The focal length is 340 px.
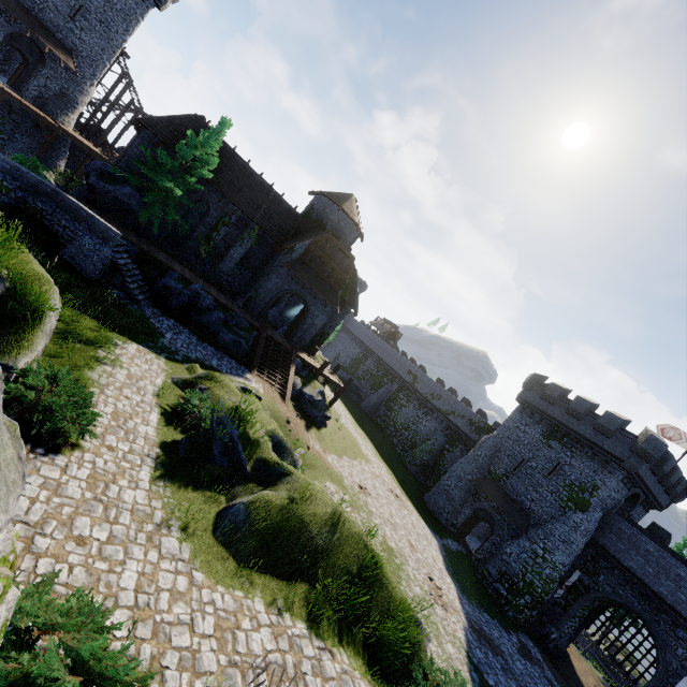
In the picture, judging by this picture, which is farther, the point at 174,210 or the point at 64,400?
the point at 174,210

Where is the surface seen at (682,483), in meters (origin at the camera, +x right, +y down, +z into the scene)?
(27.96, 11.57, 28.36)

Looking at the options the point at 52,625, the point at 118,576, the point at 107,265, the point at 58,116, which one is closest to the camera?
the point at 52,625

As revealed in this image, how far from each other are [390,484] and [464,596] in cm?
959

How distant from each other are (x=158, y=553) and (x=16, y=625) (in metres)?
2.82

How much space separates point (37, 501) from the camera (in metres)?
5.95

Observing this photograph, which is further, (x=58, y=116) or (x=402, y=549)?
(x=58, y=116)

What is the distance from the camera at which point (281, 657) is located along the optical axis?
6.50 m

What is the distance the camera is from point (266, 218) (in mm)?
28062

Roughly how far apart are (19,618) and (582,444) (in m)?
34.2

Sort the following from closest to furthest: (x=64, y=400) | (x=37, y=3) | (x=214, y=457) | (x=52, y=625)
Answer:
(x=52, y=625) → (x=64, y=400) → (x=214, y=457) → (x=37, y=3)

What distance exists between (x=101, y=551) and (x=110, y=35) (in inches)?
1671

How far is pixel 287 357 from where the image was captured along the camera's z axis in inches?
1059

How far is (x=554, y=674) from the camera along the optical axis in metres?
23.6

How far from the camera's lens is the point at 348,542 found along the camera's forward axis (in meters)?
10.0

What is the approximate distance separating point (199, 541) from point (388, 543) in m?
16.1

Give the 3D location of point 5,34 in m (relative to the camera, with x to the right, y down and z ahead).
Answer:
(-25.38, -23.20, 25.83)

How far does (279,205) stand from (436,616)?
2983cm

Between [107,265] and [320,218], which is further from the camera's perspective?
[320,218]

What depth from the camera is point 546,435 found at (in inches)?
1218

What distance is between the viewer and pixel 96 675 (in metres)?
3.76

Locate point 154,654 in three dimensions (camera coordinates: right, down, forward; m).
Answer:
(-2.85, 4.68, 5.18)

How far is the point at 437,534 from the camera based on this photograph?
29219mm
